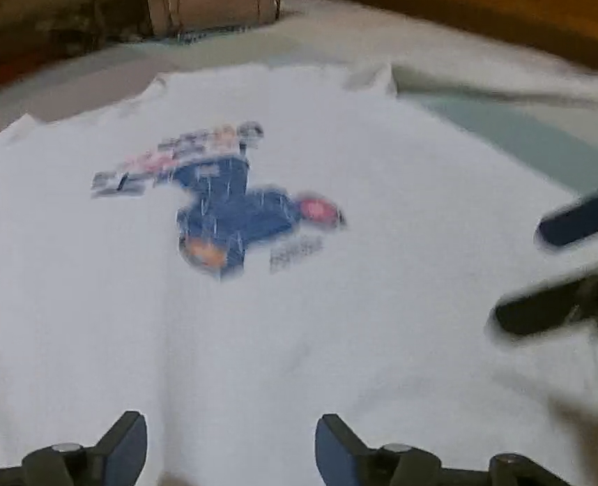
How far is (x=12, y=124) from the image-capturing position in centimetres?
42.9

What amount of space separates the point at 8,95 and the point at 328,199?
0.464 m

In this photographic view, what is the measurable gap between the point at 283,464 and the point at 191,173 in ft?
0.760

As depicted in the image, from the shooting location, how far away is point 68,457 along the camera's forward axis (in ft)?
0.306

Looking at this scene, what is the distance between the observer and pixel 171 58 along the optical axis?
2.077 feet

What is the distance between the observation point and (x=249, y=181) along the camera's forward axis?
0.350 meters

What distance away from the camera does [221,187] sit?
34.5cm

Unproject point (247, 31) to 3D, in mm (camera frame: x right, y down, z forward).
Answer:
(-69, -324, 745)

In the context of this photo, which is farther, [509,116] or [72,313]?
[509,116]

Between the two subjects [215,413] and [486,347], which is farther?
[486,347]

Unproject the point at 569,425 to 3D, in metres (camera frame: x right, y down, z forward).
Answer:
(0.121, 0.075, 0.195)

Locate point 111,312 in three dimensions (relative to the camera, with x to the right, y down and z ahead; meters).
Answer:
(-0.092, 0.034, 0.243)

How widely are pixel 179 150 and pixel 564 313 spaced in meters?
0.309

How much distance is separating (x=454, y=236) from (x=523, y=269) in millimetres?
47

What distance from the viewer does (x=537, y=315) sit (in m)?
0.170

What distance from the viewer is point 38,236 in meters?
0.299

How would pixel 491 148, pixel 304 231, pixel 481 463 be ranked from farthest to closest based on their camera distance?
1. pixel 491 148
2. pixel 304 231
3. pixel 481 463

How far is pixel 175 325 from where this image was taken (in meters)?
0.237

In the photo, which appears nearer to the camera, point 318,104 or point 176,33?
point 318,104

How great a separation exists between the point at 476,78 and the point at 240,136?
0.295 meters

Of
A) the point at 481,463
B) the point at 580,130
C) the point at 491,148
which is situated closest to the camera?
the point at 481,463

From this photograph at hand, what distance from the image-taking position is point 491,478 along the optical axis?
9.0 cm

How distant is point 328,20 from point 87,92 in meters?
0.445
